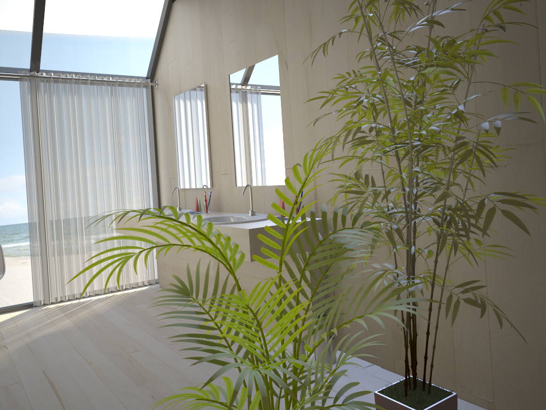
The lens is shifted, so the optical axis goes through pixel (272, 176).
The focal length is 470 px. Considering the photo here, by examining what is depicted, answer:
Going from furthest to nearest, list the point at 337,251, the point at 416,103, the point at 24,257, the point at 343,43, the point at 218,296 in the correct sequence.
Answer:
the point at 24,257
the point at 218,296
the point at 343,43
the point at 416,103
the point at 337,251

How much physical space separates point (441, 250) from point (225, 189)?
2.55m

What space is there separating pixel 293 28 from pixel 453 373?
2.12 meters

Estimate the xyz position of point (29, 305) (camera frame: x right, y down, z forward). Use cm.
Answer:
(-218, 115, 421)

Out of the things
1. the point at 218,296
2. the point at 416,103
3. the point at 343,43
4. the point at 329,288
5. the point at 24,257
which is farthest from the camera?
the point at 24,257

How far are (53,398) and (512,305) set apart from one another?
2208 mm

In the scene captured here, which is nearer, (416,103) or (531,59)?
(416,103)

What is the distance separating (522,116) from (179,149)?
3.17m

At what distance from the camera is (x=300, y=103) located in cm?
294

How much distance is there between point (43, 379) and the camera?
2619 millimetres

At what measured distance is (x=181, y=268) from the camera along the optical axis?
426 cm

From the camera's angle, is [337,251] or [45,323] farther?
[45,323]

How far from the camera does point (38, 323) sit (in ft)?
12.2

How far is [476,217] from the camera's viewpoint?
1.29 meters

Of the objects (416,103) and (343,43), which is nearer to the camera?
(416,103)

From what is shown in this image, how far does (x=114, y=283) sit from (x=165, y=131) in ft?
5.14

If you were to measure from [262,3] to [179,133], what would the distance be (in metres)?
1.62

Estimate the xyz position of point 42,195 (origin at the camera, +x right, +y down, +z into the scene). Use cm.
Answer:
(-205, 17, 420)

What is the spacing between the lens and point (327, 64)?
107 inches

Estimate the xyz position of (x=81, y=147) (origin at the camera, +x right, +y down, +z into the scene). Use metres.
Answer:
(-1.80, -0.27, 4.44)

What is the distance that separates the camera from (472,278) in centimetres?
204

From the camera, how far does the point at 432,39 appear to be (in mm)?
1271

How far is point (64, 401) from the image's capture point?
7.68 feet
